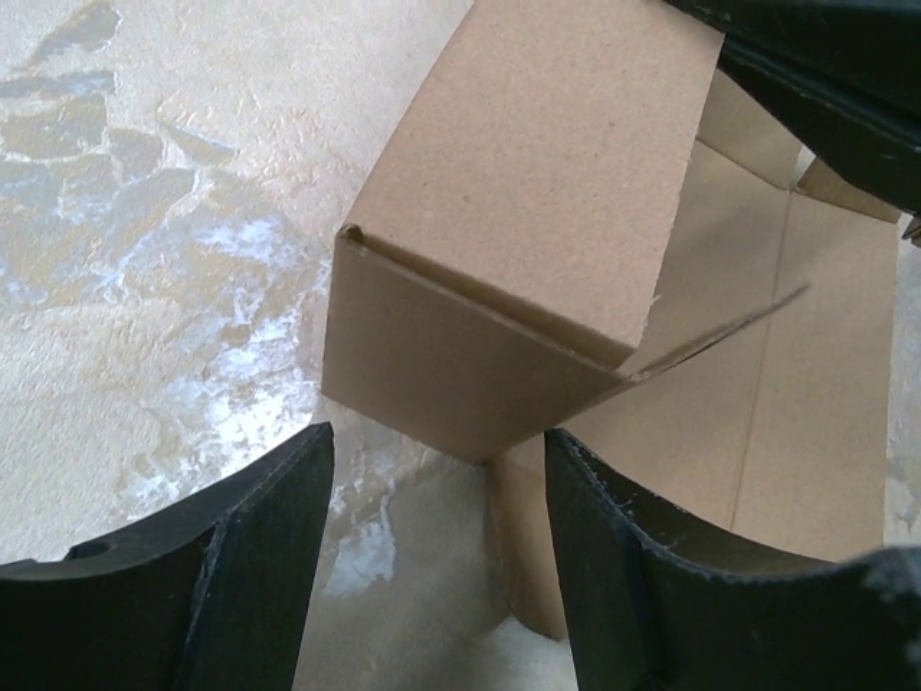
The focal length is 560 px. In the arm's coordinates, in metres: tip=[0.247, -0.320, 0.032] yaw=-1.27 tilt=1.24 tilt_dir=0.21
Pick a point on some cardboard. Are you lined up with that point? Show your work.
Cardboard: pixel (513, 212)
Spot straight below the gripper: (438, 442)
Gap right in the image: about -0.005 m, ignoring height (the point only appears right of the landing spot because of the viewpoint)
Gap up in the image: about 0.020 m
Image right, in the arm's axes = (cos(yaw), sin(yaw)) = (cos(-1.27), sin(-1.27)) = (0.296, -0.955)
Image up, in the arm's axes = (-sin(yaw), cos(yaw)) = (0.955, 0.296)
Move = gap right * image right + gap up * image up = -0.005 * (0.296, -0.955) + 0.020 * (0.955, 0.296) = (0.018, 0.011) m
Target = tip + move = (0.247, -0.320) + (0.018, 0.011) = (0.265, -0.309) m
Distance to move = sqrt(0.018^2 + 0.011^2) = 0.021 m
Lined up (within 0.02 m)? 0.021 >= 0.02, so no
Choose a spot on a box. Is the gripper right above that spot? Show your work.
Box: pixel (759, 435)
Spot straight below the gripper: (438, 442)
Gap right in the image: about 0.124 m
Gap up in the image: about 0.015 m
Image right, in the arm's axes = (cos(yaw), sin(yaw)) = (cos(-1.27), sin(-1.27)) = (0.296, -0.955)
Image up, in the arm's axes = (-sin(yaw), cos(yaw)) = (0.955, 0.296)
Move = gap right * image right + gap up * image up = 0.124 * (0.296, -0.955) + 0.015 * (0.955, 0.296) = (0.051, -0.114) m
Target = tip + move = (0.247, -0.320) + (0.051, -0.114) = (0.298, -0.434) m
Distance to move = sqrt(0.051^2 + (-0.114)^2) = 0.125 m
Lined up (within 0.02 m)? 0.125 >= 0.02, so no
